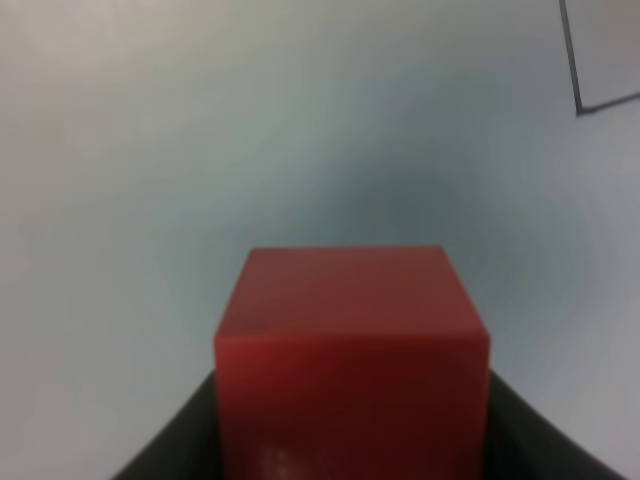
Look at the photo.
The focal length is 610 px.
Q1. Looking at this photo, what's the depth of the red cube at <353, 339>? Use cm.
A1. 9.9 centimetres.

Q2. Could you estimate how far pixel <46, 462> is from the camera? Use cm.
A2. 25.6 centimetres.

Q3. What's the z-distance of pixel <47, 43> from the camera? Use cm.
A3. 20.4 centimetres.

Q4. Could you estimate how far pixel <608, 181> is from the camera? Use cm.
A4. 24.9 centimetres.

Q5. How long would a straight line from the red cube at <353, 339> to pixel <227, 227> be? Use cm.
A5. 14.1 centimetres.

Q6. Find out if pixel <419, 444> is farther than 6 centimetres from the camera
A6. Yes.

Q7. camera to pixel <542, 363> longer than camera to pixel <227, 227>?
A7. Yes.

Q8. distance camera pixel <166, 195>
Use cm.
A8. 22.5 centimetres.

